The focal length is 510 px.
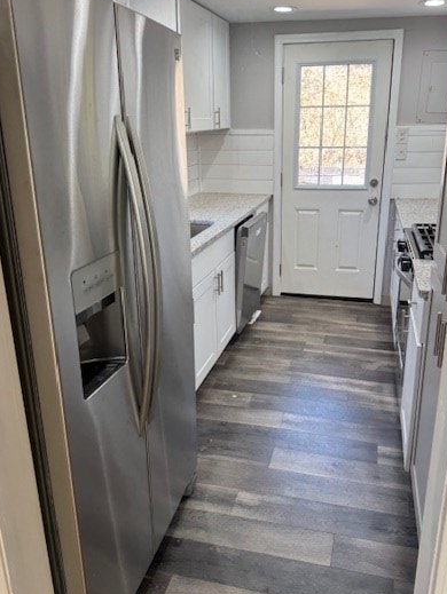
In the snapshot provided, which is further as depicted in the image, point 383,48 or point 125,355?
point 383,48

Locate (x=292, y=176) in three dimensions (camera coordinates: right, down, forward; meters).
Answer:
(0.57, -0.99, 4.18)

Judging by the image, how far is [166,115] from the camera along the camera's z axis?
1.57 m

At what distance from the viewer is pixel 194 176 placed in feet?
13.9

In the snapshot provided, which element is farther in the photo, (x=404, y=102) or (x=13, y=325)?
(x=404, y=102)

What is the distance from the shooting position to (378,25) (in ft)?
12.1

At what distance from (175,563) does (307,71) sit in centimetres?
350

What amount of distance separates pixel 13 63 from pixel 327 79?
3.41 metres

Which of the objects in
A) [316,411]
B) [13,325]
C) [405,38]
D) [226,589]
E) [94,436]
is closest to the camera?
[13,325]

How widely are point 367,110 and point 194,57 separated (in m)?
1.47

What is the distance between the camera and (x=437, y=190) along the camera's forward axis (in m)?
3.99

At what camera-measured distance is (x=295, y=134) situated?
13.3ft

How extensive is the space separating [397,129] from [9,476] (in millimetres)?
3730

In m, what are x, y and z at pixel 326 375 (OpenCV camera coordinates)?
(0.63, 0.49, 3.10)

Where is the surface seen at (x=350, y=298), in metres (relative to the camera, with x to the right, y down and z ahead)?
(1.09, 0.01, 4.35)

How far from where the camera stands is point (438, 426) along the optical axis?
3.00 ft

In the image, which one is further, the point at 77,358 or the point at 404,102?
the point at 404,102

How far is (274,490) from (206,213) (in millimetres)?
1928

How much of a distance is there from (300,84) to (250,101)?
43 cm

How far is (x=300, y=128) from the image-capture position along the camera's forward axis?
4.04 meters

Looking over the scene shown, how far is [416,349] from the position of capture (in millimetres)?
2010

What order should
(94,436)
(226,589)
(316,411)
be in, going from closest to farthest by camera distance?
1. (94,436)
2. (226,589)
3. (316,411)

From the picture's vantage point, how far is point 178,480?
1931 mm
